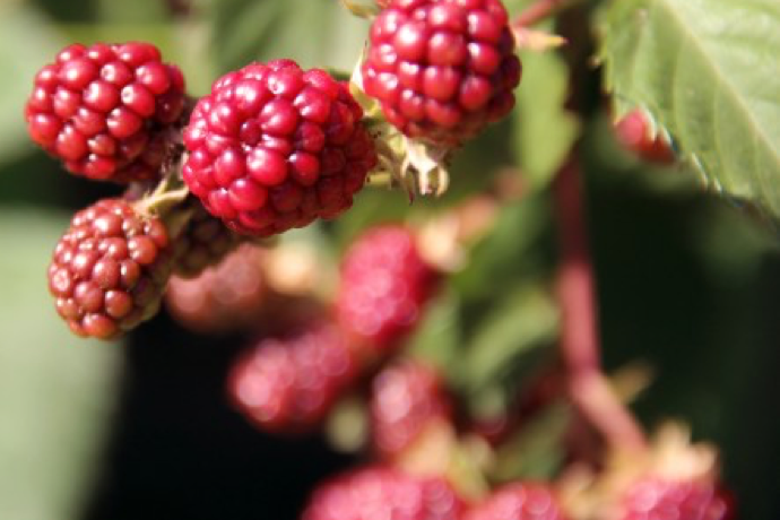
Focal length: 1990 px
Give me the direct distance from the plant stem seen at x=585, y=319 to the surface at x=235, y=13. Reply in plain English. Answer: As the crow flies, the plant stem seen at x=585, y=319 to the surface at x=235, y=13 is 5.6 cm.
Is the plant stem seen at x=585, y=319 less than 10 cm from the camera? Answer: no
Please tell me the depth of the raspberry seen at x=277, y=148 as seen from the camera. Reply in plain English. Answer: The camera sees the raspberry seen at x=277, y=148 at a depth of 18.1 cm.
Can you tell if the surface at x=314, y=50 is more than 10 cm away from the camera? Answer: yes
